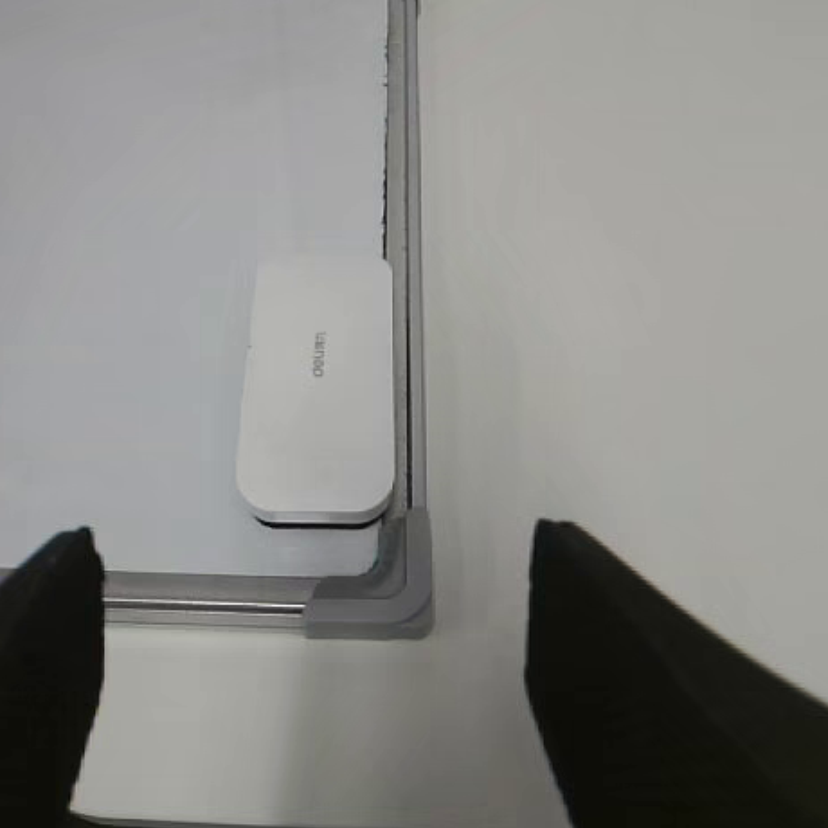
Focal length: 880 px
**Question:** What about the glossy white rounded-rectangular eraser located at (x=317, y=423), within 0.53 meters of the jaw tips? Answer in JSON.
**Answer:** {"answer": true}

